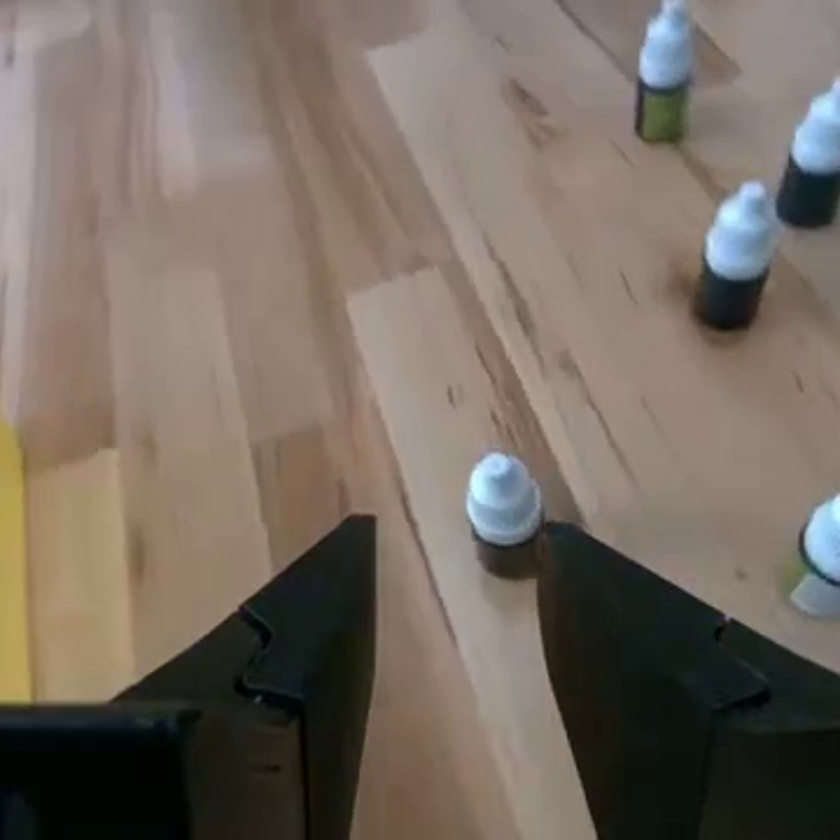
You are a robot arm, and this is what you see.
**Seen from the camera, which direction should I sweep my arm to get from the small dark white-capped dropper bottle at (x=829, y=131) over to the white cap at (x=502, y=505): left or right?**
left

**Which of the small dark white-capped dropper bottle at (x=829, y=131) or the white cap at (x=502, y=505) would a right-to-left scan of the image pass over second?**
the white cap

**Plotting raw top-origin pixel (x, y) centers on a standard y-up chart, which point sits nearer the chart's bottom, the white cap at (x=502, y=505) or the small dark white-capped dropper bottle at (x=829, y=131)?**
the small dark white-capped dropper bottle

